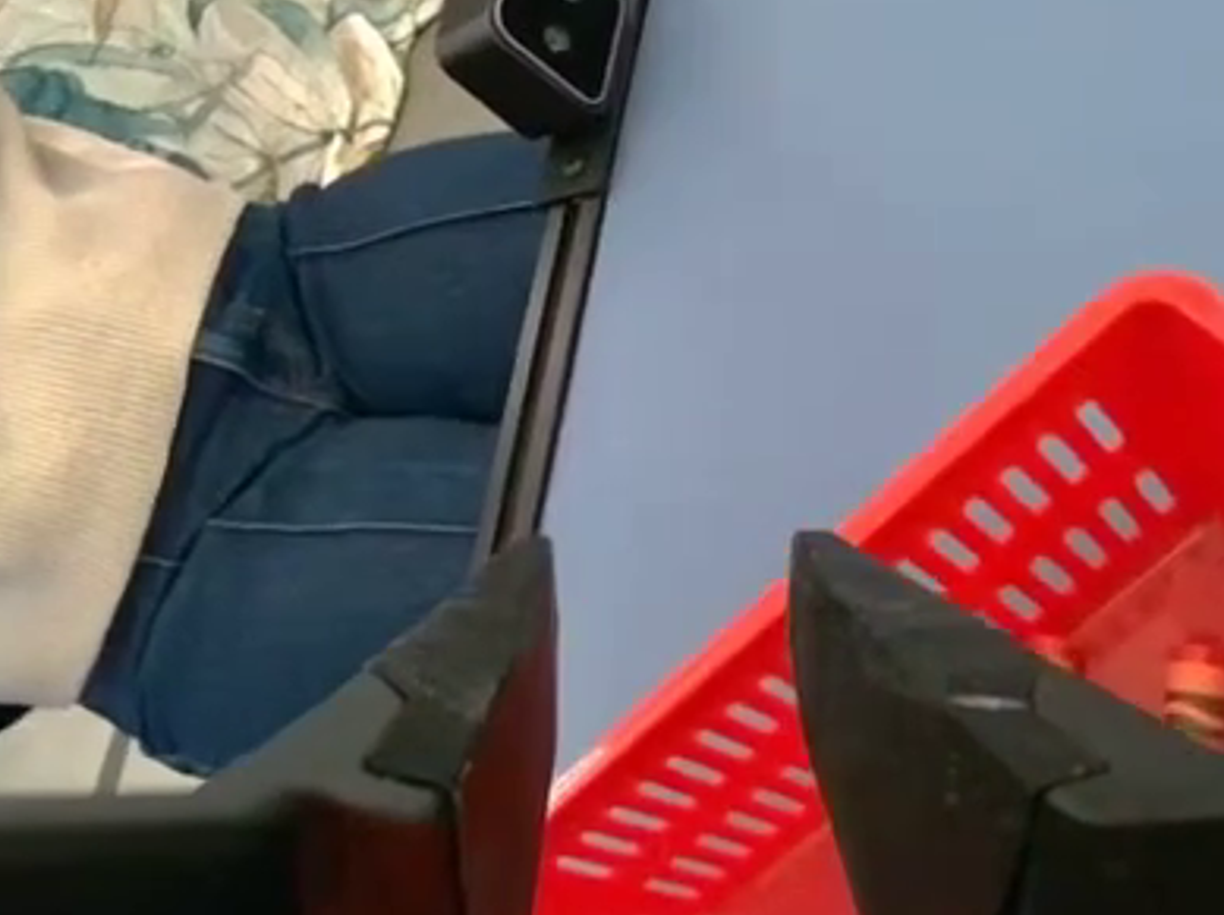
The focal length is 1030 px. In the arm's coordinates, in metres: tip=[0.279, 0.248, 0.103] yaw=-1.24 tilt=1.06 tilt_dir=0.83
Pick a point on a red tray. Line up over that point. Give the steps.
Red tray: pixel (1212, 573)
Going straight down, the gripper lands at: (1025, 747)
Offset right in the picture ≈ 0.037 m
Offset up in the picture ≈ 0.022 m
Picture right, in the arm's axes = (cos(yaw), sin(yaw)) = (cos(-1.24), sin(-1.24)) = (0.325, -0.946)
Picture up, in the arm's axes = (-sin(yaw), cos(yaw)) = (0.946, 0.325)
Move = offset right × picture right + offset up × picture up = 0.037 × (0.325, -0.946) + 0.022 × (0.946, 0.325) = (0.033, -0.028) m
Target = tip + move = (0.279, 0.248) + (0.033, -0.028) = (0.312, 0.220) m
Length of the move = √(0.033² + (-0.028)²) = 0.043 m
Lined up before the move (within 0.02 m)? 0.043 ≥ 0.02, so no
